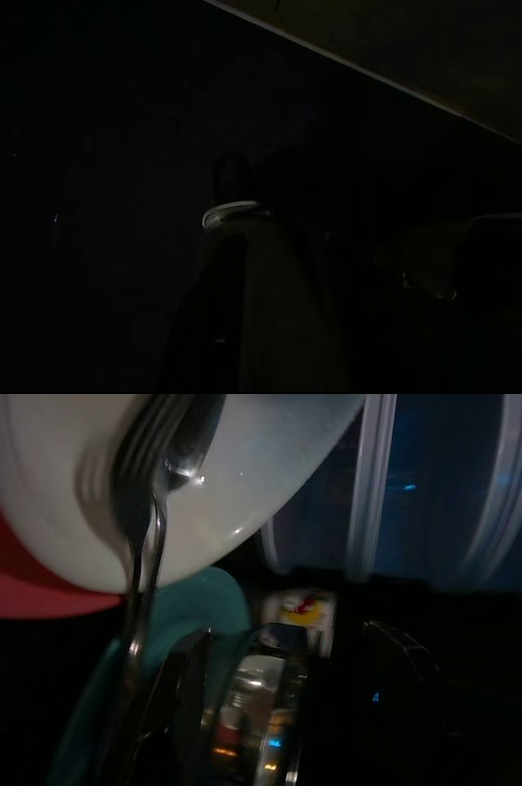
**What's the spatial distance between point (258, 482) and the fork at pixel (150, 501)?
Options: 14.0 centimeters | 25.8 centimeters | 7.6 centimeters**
7.6 centimeters

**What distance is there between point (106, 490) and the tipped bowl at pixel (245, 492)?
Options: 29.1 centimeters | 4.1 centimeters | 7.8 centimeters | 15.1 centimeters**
7.8 centimeters

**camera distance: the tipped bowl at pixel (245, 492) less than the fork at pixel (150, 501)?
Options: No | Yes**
No

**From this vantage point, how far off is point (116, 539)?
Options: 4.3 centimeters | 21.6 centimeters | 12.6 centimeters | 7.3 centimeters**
12.6 centimeters

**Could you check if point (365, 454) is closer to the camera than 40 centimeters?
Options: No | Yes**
Yes

